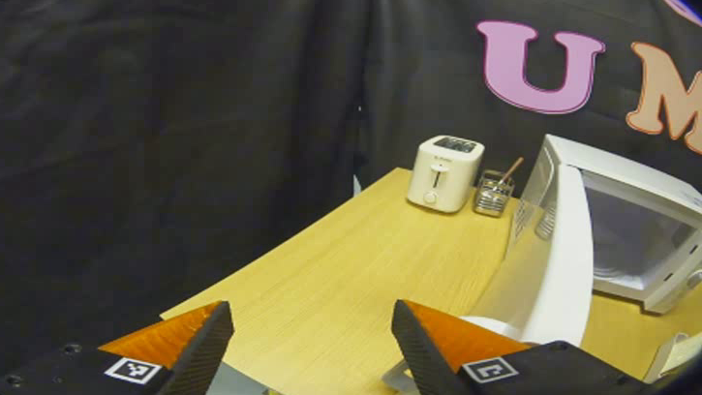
Operator: i need the depth for the white toaster
Answer in inches. Digits only.
Robot: 23.9
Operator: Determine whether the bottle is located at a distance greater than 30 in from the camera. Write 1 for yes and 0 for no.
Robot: Not visible
